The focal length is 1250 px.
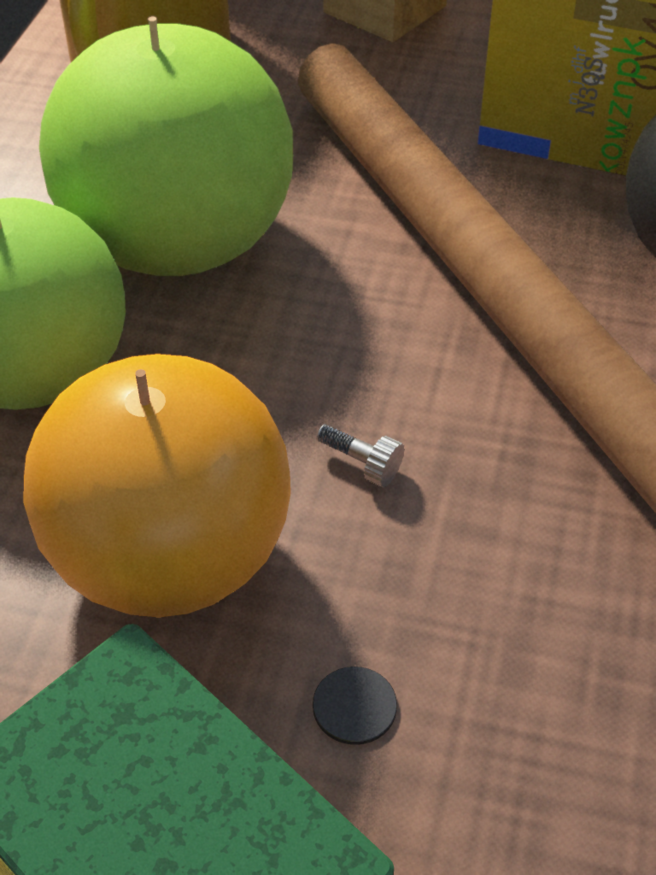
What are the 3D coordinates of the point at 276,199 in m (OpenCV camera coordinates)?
(-0.017, -0.078, 0.410)

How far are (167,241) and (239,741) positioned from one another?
175mm

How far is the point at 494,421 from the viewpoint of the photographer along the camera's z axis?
39.2 centimetres

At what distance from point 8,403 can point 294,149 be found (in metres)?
0.173

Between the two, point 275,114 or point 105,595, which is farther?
point 275,114

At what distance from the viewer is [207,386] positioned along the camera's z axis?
0.317 meters

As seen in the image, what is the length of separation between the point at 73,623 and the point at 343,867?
115mm

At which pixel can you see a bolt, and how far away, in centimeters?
(373, 457), 36.6 centimeters

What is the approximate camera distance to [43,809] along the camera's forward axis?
272mm

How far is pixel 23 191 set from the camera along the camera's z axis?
469 mm

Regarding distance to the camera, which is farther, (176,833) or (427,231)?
(427,231)

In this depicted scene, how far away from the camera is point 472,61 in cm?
52.6

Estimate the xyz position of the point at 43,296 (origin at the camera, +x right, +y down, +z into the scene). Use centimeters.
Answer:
(-8.1, -4.0, 35.5)

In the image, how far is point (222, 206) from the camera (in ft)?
1.286

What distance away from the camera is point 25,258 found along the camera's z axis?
355 mm

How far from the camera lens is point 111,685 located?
0.292m

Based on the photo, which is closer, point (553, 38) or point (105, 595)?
point (105, 595)

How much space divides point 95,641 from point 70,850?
8.1cm
